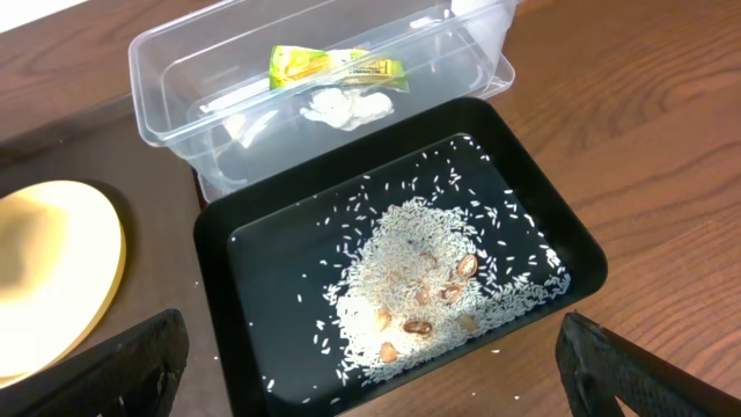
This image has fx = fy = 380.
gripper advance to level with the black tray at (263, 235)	9 in.
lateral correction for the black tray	Left.
